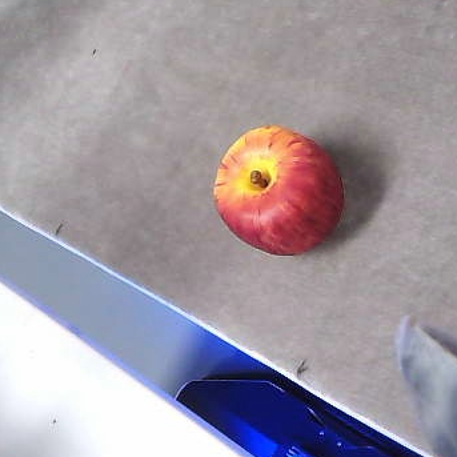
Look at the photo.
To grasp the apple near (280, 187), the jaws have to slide right.
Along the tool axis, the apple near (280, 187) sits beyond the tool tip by 18.8cm.
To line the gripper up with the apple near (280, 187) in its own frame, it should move 4.5cm right and 2.8cm down.
